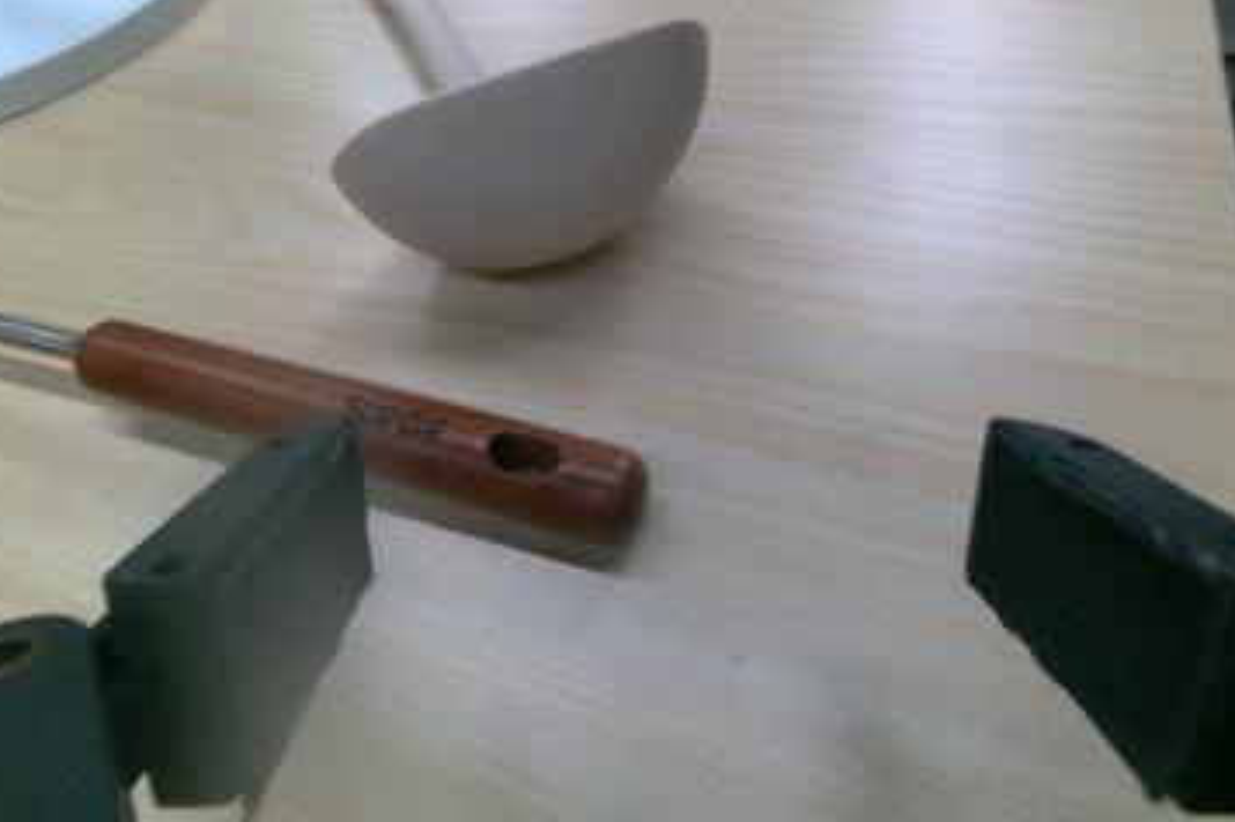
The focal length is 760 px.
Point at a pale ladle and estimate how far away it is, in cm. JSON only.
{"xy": [501, 175], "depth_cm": 14.8}
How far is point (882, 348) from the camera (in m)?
0.169
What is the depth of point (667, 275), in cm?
18.7
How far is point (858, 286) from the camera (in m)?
0.181
